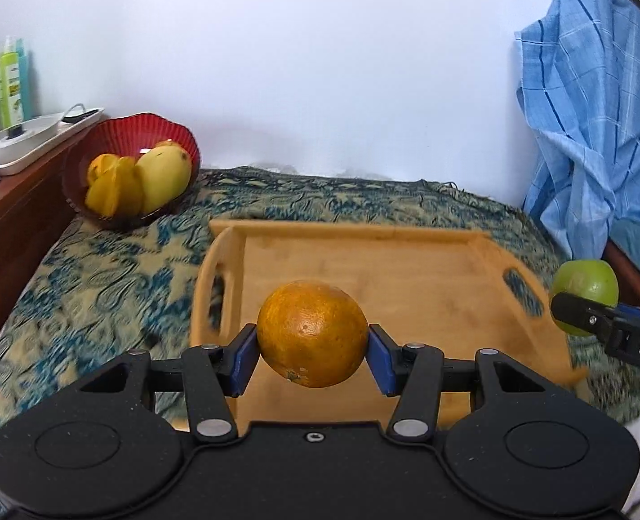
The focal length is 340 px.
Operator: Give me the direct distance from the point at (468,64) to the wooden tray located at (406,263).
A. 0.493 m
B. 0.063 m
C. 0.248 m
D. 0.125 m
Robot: A
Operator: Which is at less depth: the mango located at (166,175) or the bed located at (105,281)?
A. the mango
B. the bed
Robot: B
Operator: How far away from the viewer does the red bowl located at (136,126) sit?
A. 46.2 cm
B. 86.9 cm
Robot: A
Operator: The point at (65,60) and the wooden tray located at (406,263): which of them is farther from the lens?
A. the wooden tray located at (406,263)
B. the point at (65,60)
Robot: B
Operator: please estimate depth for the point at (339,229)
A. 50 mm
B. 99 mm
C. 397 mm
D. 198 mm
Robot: C
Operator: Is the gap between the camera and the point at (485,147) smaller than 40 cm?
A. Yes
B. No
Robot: B
